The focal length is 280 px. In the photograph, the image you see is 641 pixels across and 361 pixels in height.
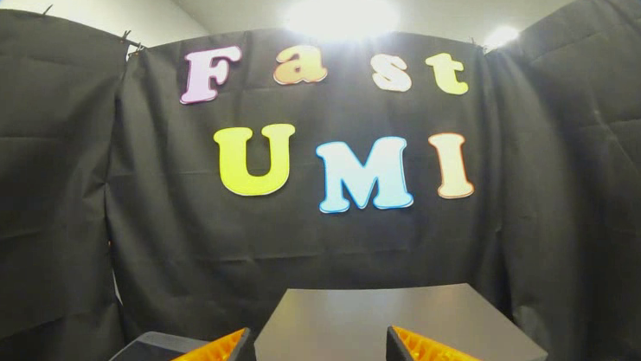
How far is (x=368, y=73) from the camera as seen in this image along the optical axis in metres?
0.75

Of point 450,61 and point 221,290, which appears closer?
point 221,290

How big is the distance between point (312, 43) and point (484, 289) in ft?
3.16

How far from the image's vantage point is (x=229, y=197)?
2.210 ft

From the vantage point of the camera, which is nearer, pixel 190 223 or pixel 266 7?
pixel 190 223

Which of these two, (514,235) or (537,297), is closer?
(537,297)

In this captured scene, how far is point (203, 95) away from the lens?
2.314 feet

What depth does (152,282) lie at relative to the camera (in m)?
0.57

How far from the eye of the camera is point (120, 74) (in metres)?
0.65

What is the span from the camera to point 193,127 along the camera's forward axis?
2.254ft

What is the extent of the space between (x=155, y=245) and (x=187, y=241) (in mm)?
87

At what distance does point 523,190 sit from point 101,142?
117.8 cm

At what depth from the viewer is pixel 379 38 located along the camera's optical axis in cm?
76.4

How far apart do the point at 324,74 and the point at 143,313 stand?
2.863 feet

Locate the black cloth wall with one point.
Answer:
[23, 238]

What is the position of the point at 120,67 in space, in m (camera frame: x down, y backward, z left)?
(-0.427, -0.648, 0.611)

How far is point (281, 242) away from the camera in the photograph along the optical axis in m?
0.67

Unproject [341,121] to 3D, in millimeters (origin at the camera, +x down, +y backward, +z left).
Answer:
(-179, -733, -54)
